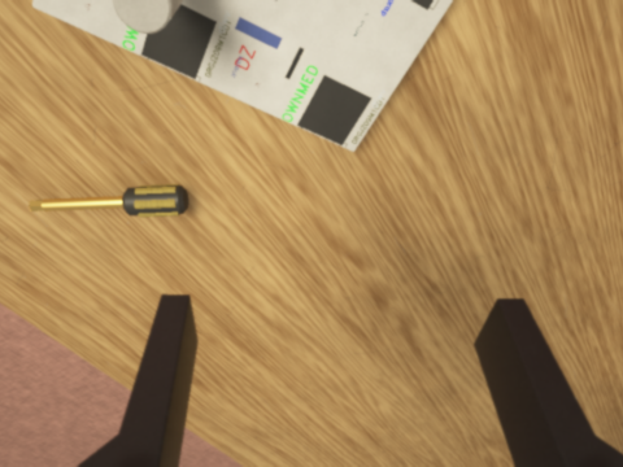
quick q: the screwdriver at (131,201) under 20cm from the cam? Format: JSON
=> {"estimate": false}
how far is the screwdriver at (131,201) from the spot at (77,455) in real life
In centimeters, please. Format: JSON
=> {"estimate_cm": 202.1}
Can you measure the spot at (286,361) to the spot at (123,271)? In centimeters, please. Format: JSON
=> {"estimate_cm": 18.3}
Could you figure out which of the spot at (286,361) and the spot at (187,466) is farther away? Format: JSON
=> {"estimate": "spot at (187,466)"}
